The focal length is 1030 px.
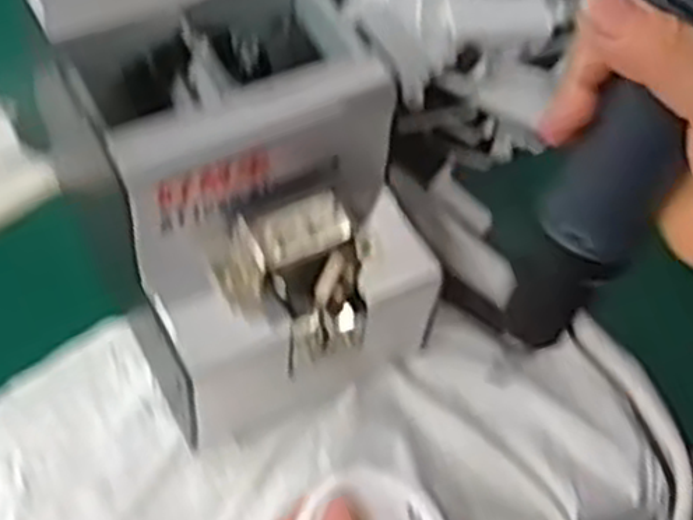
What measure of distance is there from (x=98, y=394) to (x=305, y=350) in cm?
11.2

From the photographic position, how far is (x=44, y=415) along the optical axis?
486 mm

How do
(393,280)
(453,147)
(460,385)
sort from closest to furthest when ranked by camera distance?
(393,280) → (460,385) → (453,147)

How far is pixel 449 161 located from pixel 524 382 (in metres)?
0.142

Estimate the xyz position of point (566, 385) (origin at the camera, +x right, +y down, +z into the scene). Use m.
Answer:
(0.109, 0.062, 0.509)

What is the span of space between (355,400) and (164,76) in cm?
17.8

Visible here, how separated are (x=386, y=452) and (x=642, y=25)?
0.802 ft

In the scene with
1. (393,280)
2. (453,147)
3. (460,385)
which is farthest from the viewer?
(453,147)

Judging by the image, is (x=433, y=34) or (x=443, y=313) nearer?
(x=443, y=313)

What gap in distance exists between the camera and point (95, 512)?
46.5 cm

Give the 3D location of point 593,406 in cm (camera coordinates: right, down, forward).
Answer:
(12.1, 7.2, 50.5)

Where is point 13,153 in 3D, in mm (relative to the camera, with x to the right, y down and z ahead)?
(-177, -57, 548)

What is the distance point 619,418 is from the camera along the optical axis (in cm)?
50.2

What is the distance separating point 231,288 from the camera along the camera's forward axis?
1.470ft

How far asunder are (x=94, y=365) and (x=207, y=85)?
0.489 feet

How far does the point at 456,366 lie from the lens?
0.517 m

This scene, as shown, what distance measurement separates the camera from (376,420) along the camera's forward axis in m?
0.494

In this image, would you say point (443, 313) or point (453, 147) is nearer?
point (443, 313)

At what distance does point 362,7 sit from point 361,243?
20.0 centimetres

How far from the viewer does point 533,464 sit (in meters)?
0.490

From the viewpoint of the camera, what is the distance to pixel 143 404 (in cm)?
49.3

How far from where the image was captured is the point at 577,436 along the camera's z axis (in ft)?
1.637

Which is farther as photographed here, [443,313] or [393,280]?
[443,313]
